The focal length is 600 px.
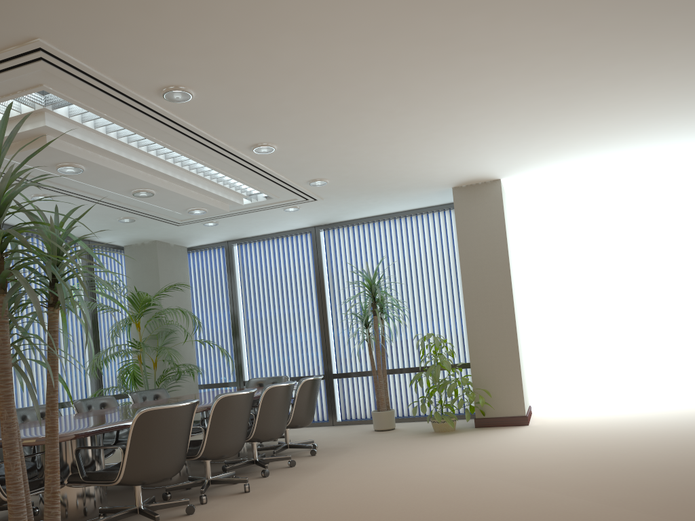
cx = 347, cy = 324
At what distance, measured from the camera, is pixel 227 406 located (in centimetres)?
484

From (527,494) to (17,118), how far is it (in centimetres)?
457

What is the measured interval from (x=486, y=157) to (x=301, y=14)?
3528mm

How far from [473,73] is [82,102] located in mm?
2820

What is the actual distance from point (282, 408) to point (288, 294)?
12.7 ft

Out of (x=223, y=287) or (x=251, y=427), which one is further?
(x=223, y=287)

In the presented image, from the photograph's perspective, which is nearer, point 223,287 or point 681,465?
point 681,465

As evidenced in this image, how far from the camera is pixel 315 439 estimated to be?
778cm

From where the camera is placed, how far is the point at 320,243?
909cm

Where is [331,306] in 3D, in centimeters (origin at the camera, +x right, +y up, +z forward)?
(-24, 26, 918)

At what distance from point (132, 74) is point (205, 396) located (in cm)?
361

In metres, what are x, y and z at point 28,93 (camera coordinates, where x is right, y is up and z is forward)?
(-2.15, 1.55, 4.03)

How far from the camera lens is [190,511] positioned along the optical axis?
14.6 ft

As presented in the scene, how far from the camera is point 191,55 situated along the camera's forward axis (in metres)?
3.75

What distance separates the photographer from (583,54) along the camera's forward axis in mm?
4246

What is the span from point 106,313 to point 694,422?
25.9 ft

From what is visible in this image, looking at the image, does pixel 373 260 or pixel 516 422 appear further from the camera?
pixel 373 260

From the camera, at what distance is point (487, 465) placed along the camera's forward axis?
5193 mm

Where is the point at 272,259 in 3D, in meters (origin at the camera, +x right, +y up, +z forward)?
(-1.19, 1.02, 9.47)

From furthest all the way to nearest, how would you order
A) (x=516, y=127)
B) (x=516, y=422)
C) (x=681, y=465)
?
(x=516, y=422) → (x=516, y=127) → (x=681, y=465)

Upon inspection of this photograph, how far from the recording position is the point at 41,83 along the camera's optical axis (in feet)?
12.9

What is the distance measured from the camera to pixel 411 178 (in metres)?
6.98

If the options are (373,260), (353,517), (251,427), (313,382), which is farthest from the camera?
(373,260)
